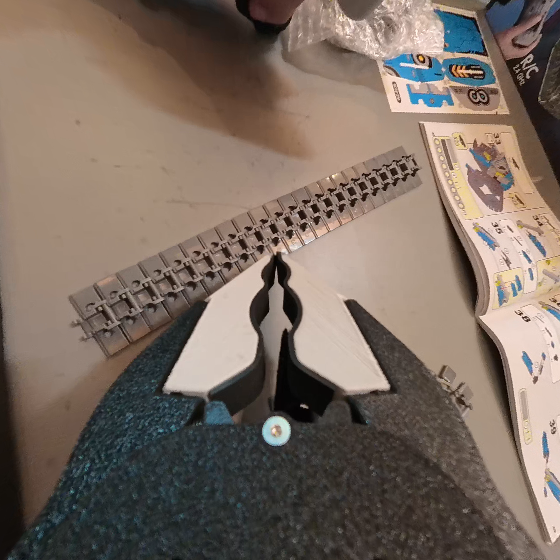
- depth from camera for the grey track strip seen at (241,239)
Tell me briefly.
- Estimated at 0.153 meters.
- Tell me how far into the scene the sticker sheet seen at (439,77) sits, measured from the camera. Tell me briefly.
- Maybe 0.242 meters.
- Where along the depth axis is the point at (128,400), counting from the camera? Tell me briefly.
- 0.061 meters, roughly.
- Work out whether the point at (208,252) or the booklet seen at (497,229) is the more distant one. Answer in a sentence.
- I'd go with the booklet seen at (497,229).
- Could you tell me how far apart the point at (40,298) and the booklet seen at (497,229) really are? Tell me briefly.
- Best guess: 0.336 meters.
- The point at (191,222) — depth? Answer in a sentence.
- The point at (191,222) sits about 0.150 meters away.
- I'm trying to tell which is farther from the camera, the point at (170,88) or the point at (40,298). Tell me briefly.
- The point at (170,88), by depth.
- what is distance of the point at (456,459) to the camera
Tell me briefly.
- About 0.051 meters.
